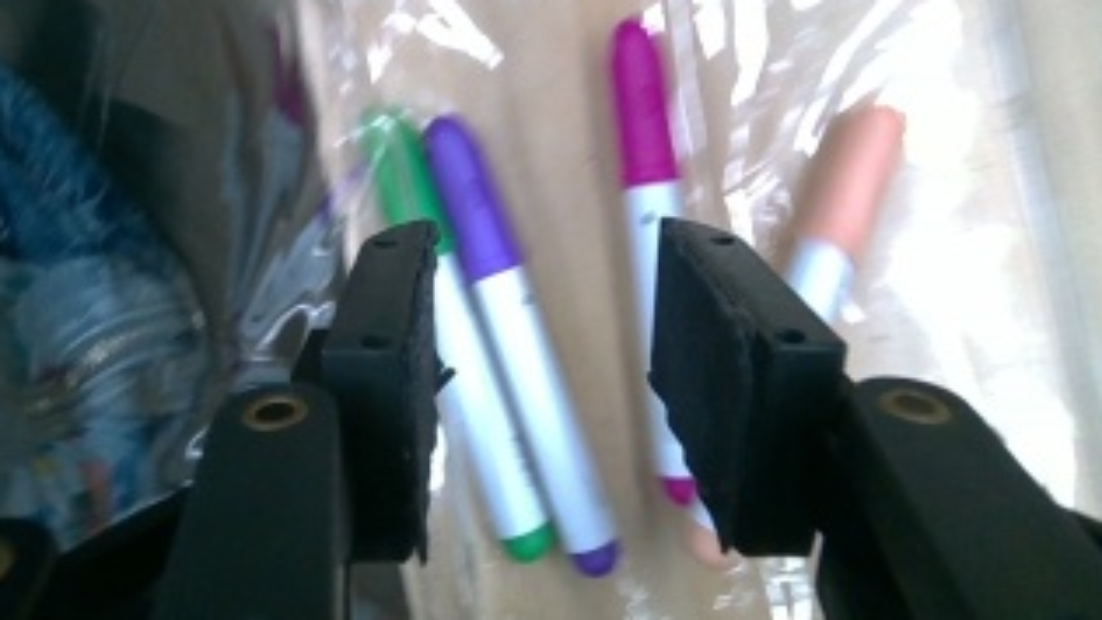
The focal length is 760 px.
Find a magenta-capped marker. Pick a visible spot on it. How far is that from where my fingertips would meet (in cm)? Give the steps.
Where the fingertips would meet: pixel (541, 272), depth ≈ 11.2 cm
Magenta-capped marker: pixel (645, 141), depth ≈ 20.8 cm
Ahead = object depth − fingertip depth = 20.8 − 11.2 = 9.6 cm
Right of the fingertips ≈ 3.6 cm
Down from the fingertips ≈ -3.0 cm
Distance = √(ahead² + right² + down²) = √(9.6² + 3.6² + (-3.0)²) = 10.7 cm
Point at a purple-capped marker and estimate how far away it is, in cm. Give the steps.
Position in the image: (463, 183)
Opposite edges: (440, 117), (602, 573)
Size in the image = √((602 − 440)² + (573 − 117)²) = 484 px
Real size ≈ 13.5 cm
Depth = focal length × real size / size in the image = 760 × 13.5 / 484 = 21.2 cm
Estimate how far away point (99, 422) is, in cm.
24.5
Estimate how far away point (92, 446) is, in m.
0.243
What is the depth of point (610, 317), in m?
0.223
